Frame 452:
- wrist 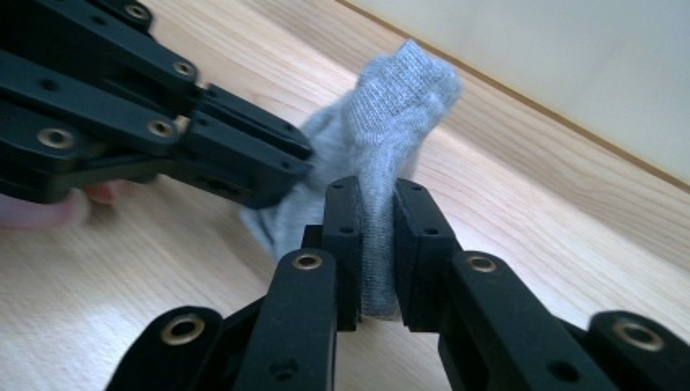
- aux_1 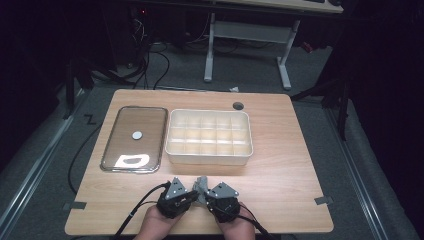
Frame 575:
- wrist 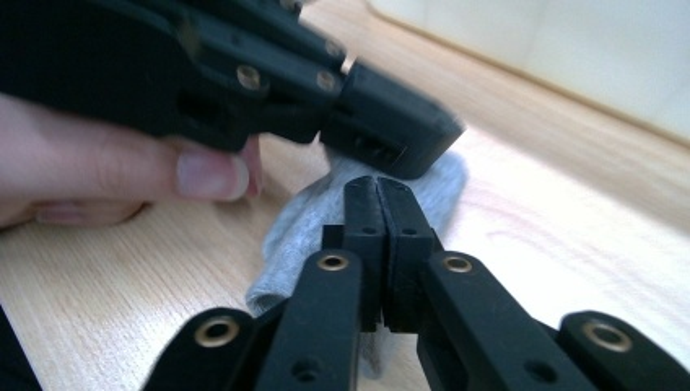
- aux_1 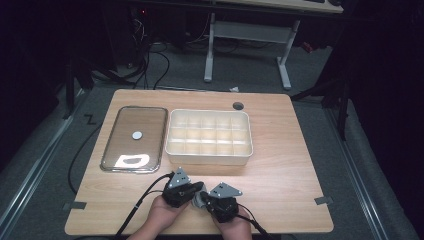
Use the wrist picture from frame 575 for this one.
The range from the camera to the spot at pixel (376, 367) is 9 centimetres.
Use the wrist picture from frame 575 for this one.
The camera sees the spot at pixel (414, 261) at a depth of 7 centimetres.
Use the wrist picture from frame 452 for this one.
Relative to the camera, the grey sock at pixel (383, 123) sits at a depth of 9 centimetres.
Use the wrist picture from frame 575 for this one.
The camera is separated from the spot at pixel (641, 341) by 5 centimetres.
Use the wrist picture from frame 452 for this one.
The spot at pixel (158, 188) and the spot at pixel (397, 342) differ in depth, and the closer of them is the spot at pixel (397, 342).
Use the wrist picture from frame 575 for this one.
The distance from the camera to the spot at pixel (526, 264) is 12 centimetres.
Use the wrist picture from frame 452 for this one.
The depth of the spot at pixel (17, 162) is 7 centimetres.
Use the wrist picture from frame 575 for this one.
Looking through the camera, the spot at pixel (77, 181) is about 10 centimetres away.
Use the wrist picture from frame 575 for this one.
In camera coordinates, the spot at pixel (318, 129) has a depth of 10 centimetres.
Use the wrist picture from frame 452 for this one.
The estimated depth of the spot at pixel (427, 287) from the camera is 7 centimetres.
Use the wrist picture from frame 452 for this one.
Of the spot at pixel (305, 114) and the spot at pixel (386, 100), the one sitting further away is the spot at pixel (305, 114).
